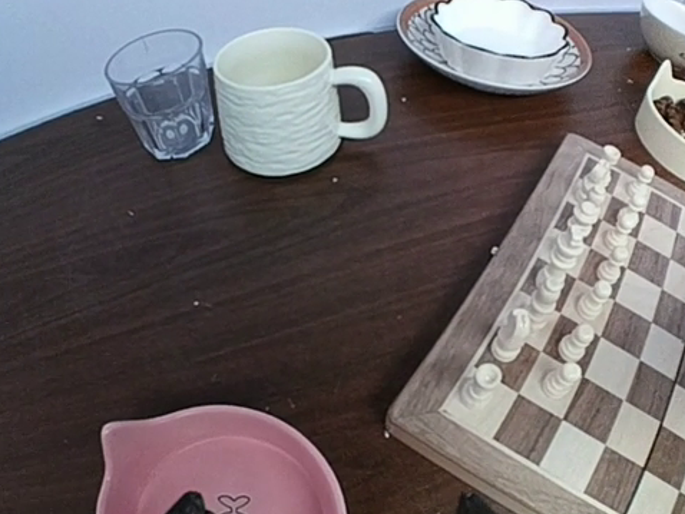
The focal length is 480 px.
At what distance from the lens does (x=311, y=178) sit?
0.38 meters

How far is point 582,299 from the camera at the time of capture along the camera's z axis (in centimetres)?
27.3

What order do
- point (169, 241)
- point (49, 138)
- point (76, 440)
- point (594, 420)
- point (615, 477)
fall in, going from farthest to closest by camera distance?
point (49, 138) > point (169, 241) > point (76, 440) > point (594, 420) > point (615, 477)

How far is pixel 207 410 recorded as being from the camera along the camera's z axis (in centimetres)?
23.4

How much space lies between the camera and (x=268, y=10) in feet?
1.57

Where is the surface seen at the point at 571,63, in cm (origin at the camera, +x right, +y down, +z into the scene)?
(22.5, -19.0, 41.4)

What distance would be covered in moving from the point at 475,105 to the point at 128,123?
33.9 centimetres

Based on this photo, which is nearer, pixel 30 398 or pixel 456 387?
pixel 456 387

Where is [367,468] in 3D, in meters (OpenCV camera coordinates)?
(0.015, 0.118, 0.251)

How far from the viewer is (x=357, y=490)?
0.24m

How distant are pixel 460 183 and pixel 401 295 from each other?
4.53 inches

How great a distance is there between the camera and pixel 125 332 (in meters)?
0.30

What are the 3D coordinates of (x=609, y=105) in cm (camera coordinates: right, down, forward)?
(28.0, -16.0, 43.7)

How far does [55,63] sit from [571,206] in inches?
20.44

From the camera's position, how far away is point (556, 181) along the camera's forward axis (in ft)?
1.11

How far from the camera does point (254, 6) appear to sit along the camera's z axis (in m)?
0.47

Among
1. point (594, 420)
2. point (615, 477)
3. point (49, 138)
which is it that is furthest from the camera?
point (49, 138)

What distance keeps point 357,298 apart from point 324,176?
114 mm

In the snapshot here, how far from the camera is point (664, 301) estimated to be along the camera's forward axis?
0.28m

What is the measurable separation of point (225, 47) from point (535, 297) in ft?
0.95

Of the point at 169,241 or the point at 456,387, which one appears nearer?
the point at 456,387

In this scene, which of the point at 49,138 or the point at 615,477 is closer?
the point at 615,477

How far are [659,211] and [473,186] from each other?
153 millimetres
